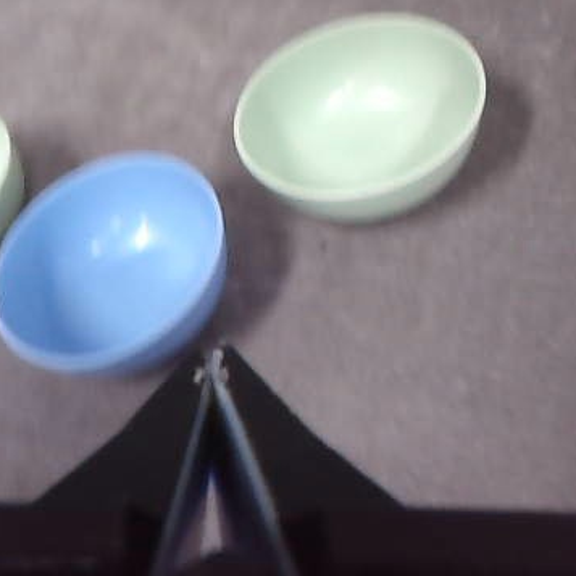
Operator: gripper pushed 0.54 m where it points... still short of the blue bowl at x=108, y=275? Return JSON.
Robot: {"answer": false}
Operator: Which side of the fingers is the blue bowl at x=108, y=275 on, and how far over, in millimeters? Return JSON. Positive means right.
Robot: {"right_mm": -63}
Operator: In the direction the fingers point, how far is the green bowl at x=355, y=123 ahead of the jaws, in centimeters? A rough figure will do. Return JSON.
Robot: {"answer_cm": 33}
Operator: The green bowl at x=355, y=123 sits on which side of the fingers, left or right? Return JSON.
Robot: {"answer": "right"}
